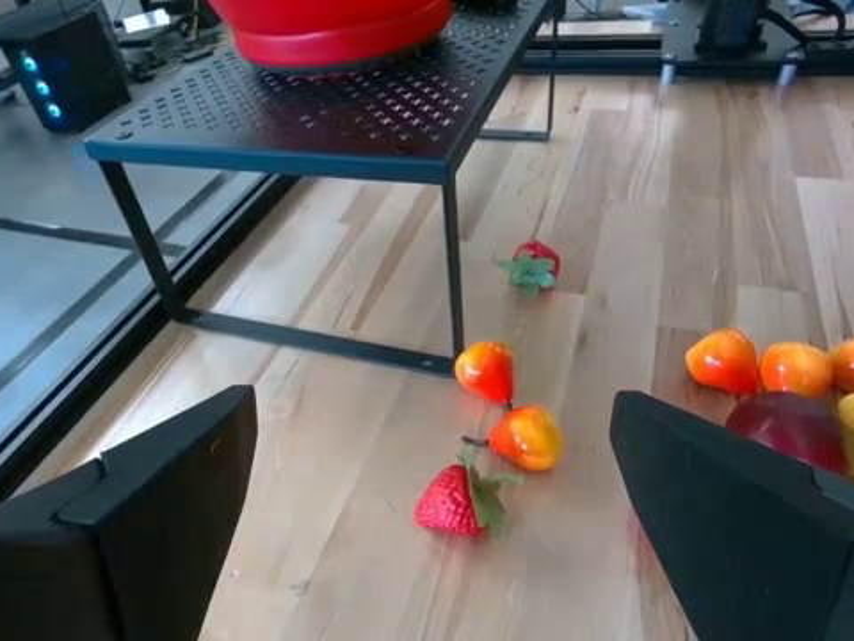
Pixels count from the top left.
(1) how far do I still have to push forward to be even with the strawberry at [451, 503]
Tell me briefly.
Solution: Something like 4.6 in.
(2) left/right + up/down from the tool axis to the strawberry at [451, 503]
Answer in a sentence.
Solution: 0.7 in to the right and 4.1 in down should do it.
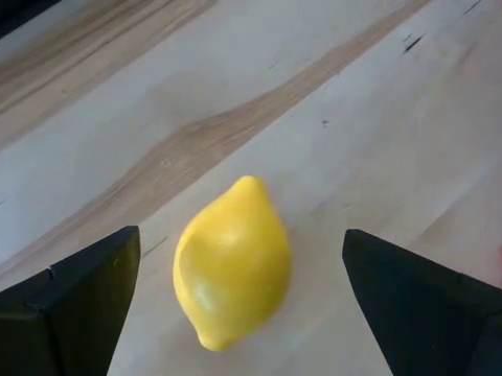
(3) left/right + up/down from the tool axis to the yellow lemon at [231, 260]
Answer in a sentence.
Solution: 0.2 in to the left and 0.2 in down should do it.
